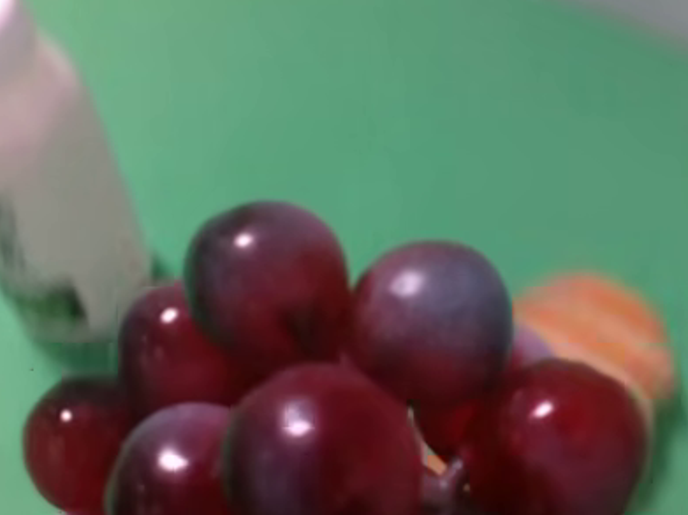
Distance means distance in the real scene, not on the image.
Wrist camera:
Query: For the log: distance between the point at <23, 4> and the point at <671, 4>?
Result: 302mm
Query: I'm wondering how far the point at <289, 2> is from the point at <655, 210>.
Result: 209mm
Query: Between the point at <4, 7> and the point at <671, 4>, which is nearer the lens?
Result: the point at <4, 7>
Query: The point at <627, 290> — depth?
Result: 381mm
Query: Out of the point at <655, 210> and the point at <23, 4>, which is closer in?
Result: the point at <23, 4>
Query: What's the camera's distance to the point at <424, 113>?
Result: 486mm
